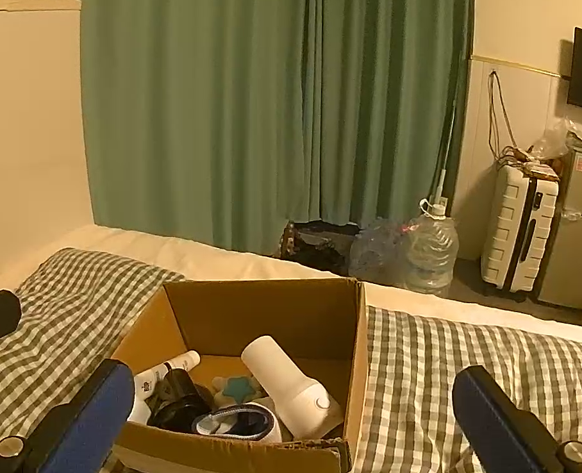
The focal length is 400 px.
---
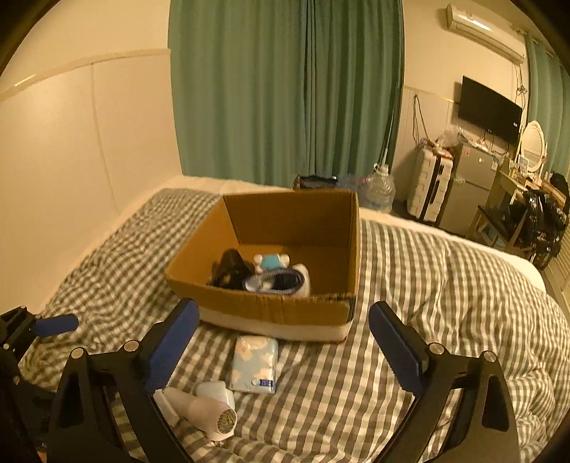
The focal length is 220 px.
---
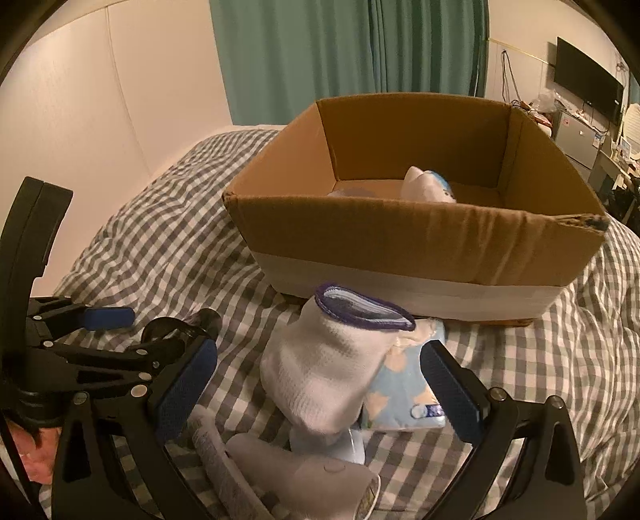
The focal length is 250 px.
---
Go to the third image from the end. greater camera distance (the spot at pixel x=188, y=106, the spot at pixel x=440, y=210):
The spot at pixel x=440, y=210.
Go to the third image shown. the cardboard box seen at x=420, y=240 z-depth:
0.3 feet.
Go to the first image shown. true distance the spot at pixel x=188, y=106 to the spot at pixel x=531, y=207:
5.2 feet.
